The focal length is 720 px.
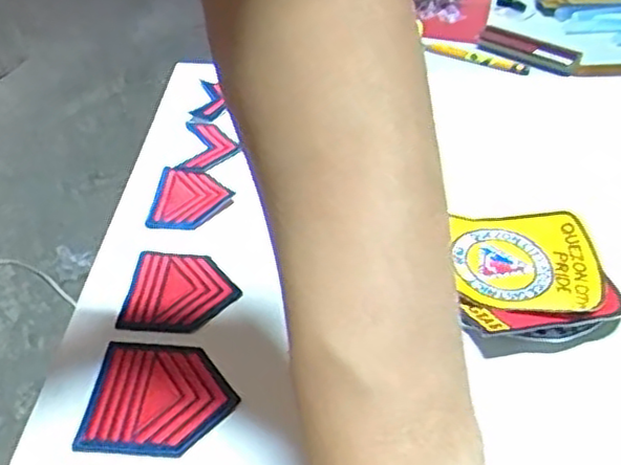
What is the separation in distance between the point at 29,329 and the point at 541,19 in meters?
1.030

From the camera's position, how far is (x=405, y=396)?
0.219m

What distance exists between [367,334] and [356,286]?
1.6cm

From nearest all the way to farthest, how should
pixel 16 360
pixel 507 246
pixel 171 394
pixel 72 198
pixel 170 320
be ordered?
pixel 171 394 → pixel 170 320 → pixel 507 246 → pixel 16 360 → pixel 72 198

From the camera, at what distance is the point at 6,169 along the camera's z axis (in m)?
1.780

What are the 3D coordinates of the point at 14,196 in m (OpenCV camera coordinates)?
(-0.707, -0.086, 1.683)

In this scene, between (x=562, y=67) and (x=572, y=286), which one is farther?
(x=562, y=67)

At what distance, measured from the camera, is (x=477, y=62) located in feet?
2.194

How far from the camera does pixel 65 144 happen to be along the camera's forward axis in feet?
5.987

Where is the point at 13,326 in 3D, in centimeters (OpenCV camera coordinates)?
(-56.2, 17.8, 133.3)

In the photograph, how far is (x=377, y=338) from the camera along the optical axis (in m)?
0.222

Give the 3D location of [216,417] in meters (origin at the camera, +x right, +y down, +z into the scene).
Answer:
(-0.043, 0.084, 0.325)

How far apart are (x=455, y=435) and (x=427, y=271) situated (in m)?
0.051

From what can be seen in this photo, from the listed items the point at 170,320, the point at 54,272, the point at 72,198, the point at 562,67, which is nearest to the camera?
the point at 170,320

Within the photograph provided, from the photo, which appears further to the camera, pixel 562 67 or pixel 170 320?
pixel 562 67

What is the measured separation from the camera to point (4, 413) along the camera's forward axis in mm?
1173

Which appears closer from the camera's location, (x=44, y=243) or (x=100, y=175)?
(x=44, y=243)

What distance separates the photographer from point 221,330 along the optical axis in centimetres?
36.9

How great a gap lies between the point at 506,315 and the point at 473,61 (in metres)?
0.355

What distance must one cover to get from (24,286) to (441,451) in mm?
1349

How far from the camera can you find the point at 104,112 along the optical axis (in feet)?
6.432

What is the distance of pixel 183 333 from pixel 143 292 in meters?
0.041

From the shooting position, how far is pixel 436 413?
22.0cm
